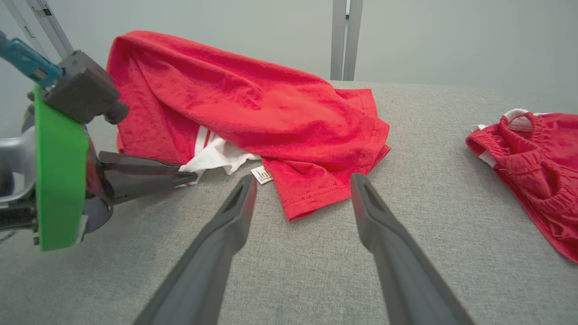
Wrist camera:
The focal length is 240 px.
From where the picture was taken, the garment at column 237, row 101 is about 26.9 centimeters away.
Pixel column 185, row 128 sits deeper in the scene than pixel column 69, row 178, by 13.2 centimeters.
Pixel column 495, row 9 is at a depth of 54.5 centimeters.
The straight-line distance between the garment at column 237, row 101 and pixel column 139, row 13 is 75.0 centimeters.
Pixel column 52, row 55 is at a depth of 79.5 centimeters.
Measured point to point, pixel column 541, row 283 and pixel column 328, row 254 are 16.3 centimeters apart.
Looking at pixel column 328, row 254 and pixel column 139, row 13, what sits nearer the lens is pixel column 328, row 254.
